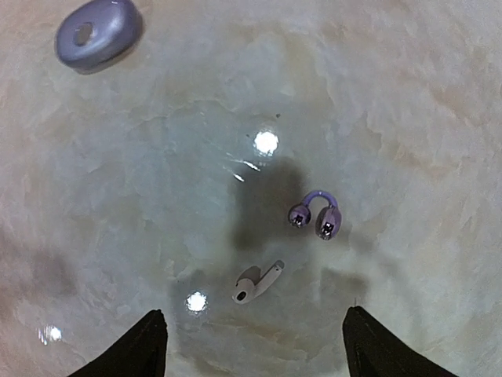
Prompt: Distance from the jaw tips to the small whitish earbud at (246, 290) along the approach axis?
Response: It's 0.053 metres.

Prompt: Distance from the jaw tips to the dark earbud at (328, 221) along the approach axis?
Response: It's 0.053 metres.

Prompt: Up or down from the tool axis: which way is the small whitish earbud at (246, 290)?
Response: Shift down.

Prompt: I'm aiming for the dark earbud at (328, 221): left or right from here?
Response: I'd say right.

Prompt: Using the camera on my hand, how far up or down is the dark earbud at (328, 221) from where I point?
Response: Offset is 0.014 metres up.

